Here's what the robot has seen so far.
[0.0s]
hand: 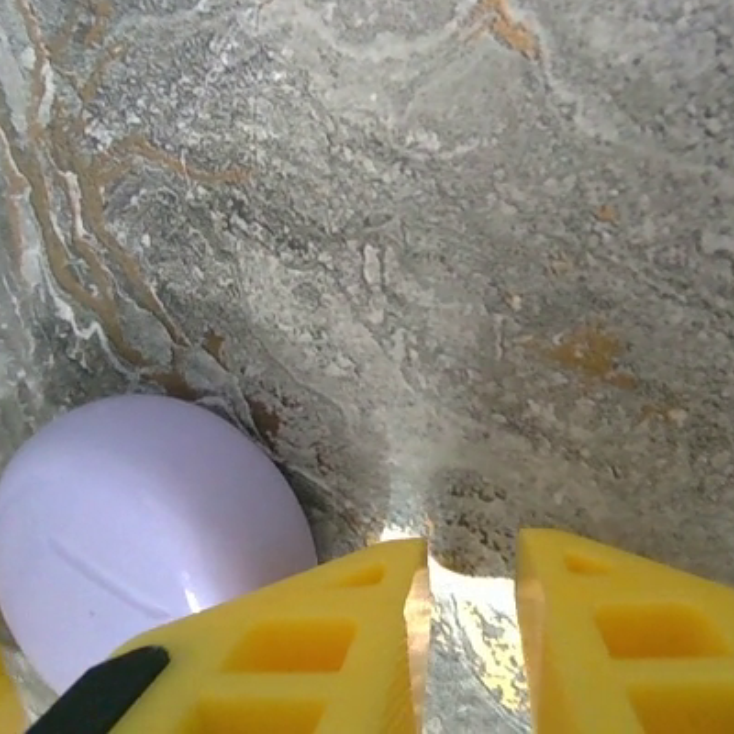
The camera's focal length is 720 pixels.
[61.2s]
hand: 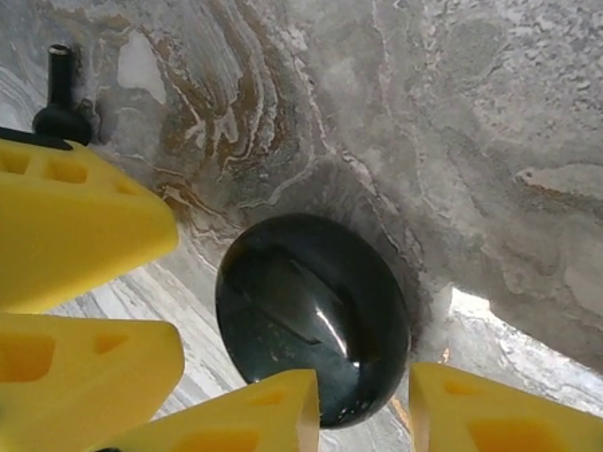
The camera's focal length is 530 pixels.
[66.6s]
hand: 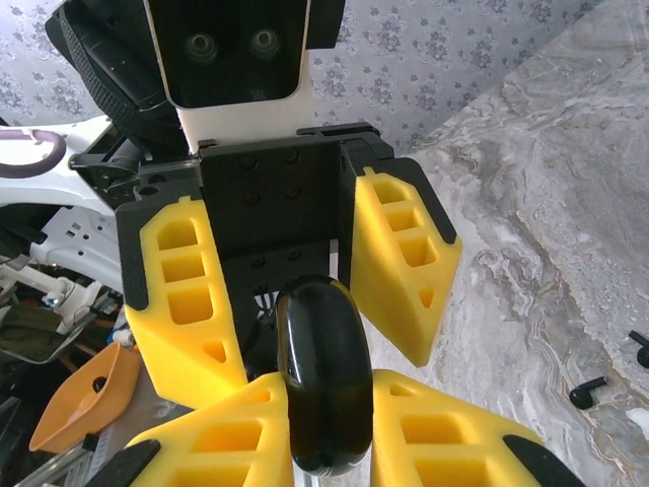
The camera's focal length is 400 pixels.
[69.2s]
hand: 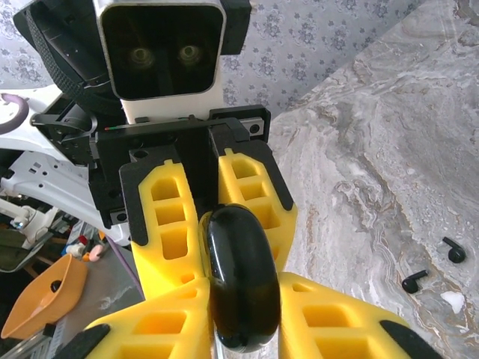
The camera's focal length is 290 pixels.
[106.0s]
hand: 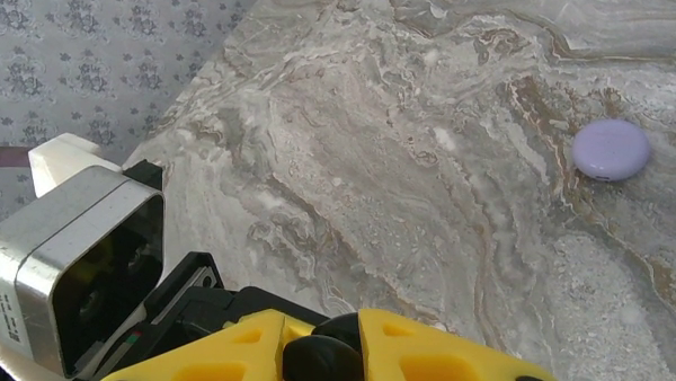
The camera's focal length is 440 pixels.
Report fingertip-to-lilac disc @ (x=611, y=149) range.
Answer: 31.7 cm
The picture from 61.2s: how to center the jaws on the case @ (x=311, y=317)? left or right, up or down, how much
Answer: Left: 1.0 cm, then up: 0.5 cm
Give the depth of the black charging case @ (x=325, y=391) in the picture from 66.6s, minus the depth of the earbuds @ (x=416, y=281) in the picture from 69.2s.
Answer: -24.8 cm
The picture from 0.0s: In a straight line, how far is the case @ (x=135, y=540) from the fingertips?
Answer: 4.3 cm
